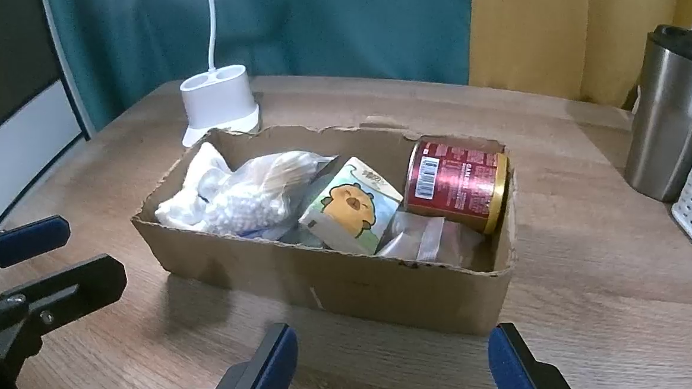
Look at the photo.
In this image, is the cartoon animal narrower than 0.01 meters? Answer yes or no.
no
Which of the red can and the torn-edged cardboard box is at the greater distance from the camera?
the red can
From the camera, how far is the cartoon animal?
0.22 meters
